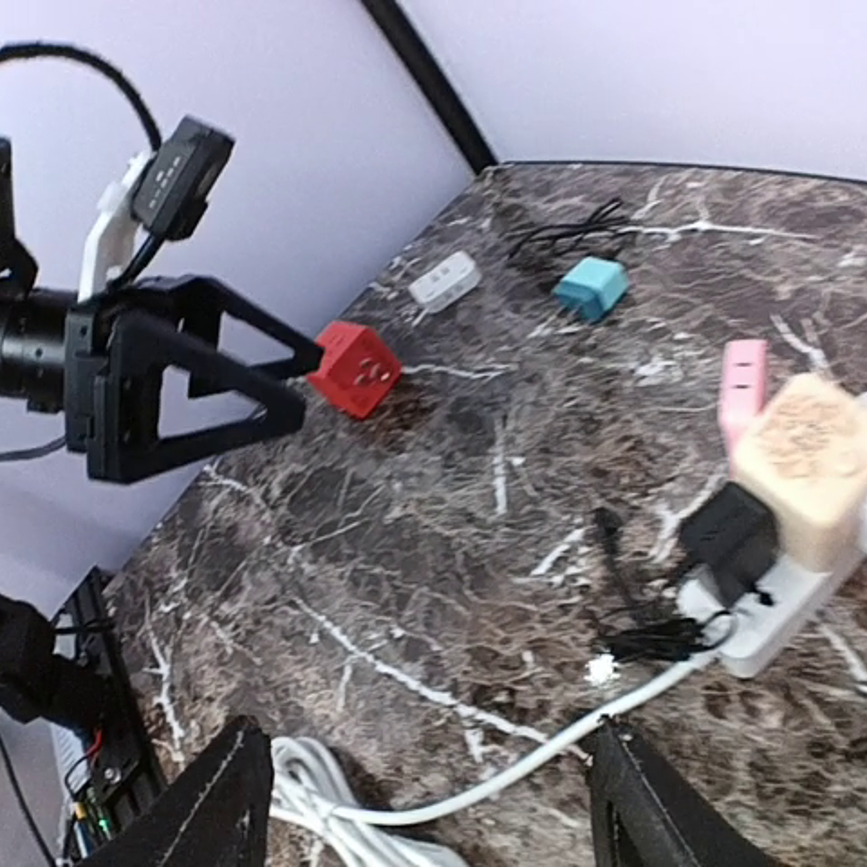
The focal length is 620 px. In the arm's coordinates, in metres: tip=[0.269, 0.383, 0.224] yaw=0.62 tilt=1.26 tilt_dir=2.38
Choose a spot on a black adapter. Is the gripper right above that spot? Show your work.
Black adapter: at (730, 533)
Going straight down, the gripper lands at: (669, 834)
Gap right in the image ~ 0.058 m
Gap up in the image ~ 0.102 m
Image right, in the arm's axes = (cos(yaw), sin(yaw)) = (cos(0.62), sin(0.62)) = (0.814, 0.581)
Image up, in the arm's axes = (-sin(yaw), cos(yaw)) = (-0.581, 0.814)
Move = gap right * image right + gap up * image up = 0.058 * (0.814, 0.581) + 0.102 * (-0.581, 0.814) = (-0.012, 0.117) m
Goal = tip + move = (0.269, 0.383) + (-0.012, 0.117) = (0.257, 0.500) m
Distance to move = sqrt((-0.012)**2 + 0.117**2) = 0.118 m
Lined up (within 0.02 m)? 0.118 >= 0.02, so no
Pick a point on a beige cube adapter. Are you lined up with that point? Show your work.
Beige cube adapter: at (815, 452)
Going straight down, the gripper lands at: (669, 834)
Gap right in the image ~ 0.102 m
Gap up in the image ~ 0.115 m
Image right, in the arm's axes = (cos(yaw), sin(yaw)) = (cos(0.62), sin(0.62)) = (0.814, 0.581)
Image up, in the arm's axes = (-sin(yaw), cos(yaw)) = (-0.581, 0.814)
Move = gap right * image right + gap up * image up = 0.102 * (0.814, 0.581) + 0.115 * (-0.581, 0.814) = (0.016, 0.153) m
Goal = tip + move = (0.269, 0.383) + (0.016, 0.153) = (0.285, 0.536) m
Distance to move = sqrt(0.016**2 + 0.153**2) = 0.154 m
Lined up (within 0.02 m)? 0.154 >= 0.02, so no
